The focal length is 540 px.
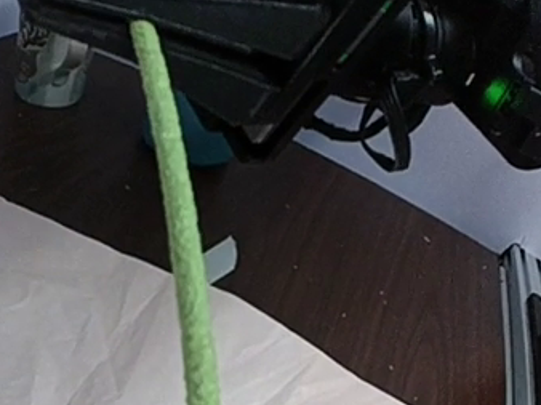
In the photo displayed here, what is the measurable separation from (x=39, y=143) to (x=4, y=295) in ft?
0.66

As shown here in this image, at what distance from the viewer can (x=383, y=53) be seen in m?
0.19

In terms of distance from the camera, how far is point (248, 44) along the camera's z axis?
146 mm

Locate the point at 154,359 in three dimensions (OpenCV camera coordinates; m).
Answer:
(-0.068, 0.092, 0.302)

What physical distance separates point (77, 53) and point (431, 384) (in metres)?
0.44

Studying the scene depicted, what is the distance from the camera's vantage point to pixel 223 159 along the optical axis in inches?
21.11

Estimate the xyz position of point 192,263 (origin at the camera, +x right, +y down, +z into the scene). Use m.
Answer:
(-0.015, 0.012, 0.104)

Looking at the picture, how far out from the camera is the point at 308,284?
0.44 meters

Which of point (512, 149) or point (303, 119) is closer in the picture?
point (303, 119)

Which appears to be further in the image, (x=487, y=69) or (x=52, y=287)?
(x=52, y=287)

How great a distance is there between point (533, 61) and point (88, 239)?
0.31m

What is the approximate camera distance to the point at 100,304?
331mm

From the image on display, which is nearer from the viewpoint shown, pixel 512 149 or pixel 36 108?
pixel 512 149

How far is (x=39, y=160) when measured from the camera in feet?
1.47

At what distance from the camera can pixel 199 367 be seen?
0.10 metres

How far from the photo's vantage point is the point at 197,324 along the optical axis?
99 millimetres

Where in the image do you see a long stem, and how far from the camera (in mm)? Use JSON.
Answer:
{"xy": [189, 288], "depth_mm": 102}

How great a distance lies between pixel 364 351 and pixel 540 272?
0.38 m
